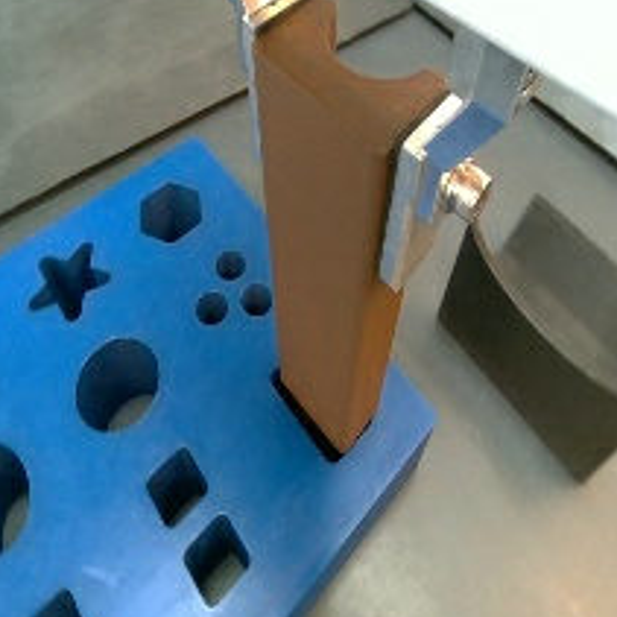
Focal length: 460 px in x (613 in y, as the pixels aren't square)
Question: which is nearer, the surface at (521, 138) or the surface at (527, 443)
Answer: The surface at (527, 443)

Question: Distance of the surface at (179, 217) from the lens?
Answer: 13.6 inches

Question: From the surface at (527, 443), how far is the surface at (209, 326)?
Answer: 8.3 inches

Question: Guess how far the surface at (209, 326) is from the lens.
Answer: 10.5 inches

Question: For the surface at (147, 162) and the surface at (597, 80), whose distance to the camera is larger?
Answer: The surface at (147, 162)

